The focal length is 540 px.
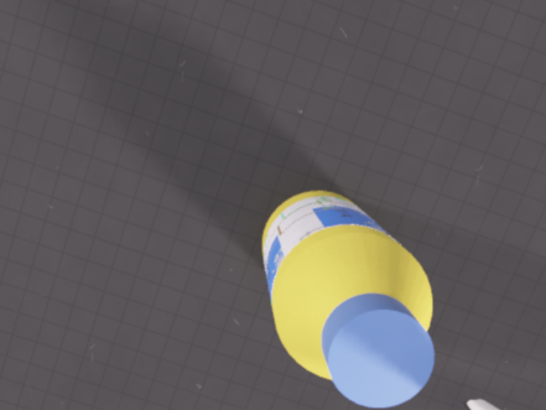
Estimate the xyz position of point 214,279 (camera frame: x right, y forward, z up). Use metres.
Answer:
(-0.030, 0.274, -0.038)

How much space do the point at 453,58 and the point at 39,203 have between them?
0.698 ft

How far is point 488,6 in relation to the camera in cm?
25.7

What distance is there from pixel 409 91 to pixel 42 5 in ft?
0.582

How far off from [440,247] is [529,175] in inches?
2.15

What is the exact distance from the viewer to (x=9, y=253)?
10.39 inches

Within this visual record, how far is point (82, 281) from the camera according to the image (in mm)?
269

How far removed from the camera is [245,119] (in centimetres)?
25.9

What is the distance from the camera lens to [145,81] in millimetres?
252

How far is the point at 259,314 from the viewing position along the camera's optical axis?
27.9 centimetres

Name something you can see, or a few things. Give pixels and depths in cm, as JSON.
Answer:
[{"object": "bottle", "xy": [348, 299], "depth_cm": 16.5}]

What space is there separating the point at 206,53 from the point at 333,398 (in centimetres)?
19.0

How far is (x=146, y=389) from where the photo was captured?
284mm

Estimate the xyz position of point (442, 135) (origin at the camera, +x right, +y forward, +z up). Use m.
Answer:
(0.081, 0.268, 0.034)

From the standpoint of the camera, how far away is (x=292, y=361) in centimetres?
28.6
